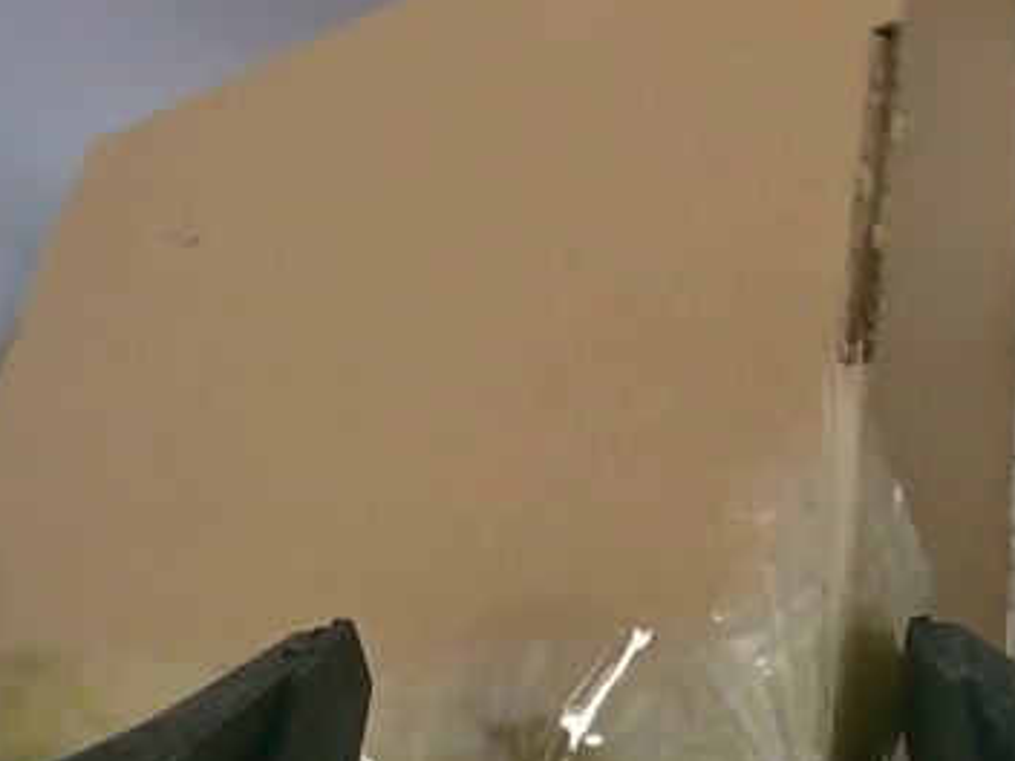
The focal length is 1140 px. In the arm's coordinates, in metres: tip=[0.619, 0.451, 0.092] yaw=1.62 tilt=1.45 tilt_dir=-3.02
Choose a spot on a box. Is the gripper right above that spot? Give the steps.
Box: at (549, 330)
Going straight down, the gripper lands at: (638, 665)
Error right in the image ≈ -0.015 m
Error up in the image ≈ 0.063 m
Image right, in the arm's axes = (cos(yaw), sin(yaw)) = (cos(1.62), sin(1.62)) = (-0.049, 0.999)
Image up, in the arm's axes = (-sin(yaw), cos(yaw)) = (-0.999, -0.049)
Move = error right * image right + error up * image up = -0.015 * (-0.049, 0.999) + 0.063 * (-0.999, -0.049) = (-0.062, -0.018) m
New position = tip + move = (0.619, 0.451) + (-0.062, -0.018) = (0.557, 0.433) m
Length of the move = sqrt((-0.062)^2 + (-0.018)^2) = 0.065 m
Lined up (within 0.02 m)? 0.065 >= 0.02, so no
